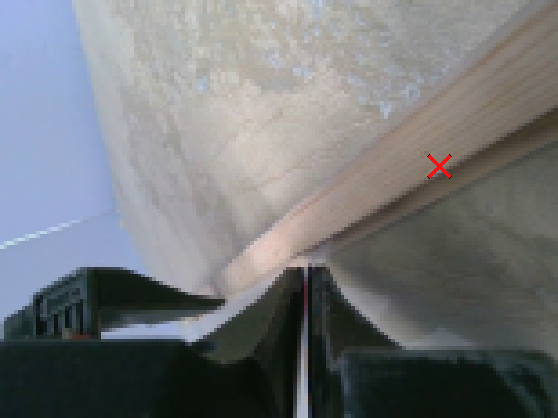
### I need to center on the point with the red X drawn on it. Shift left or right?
right

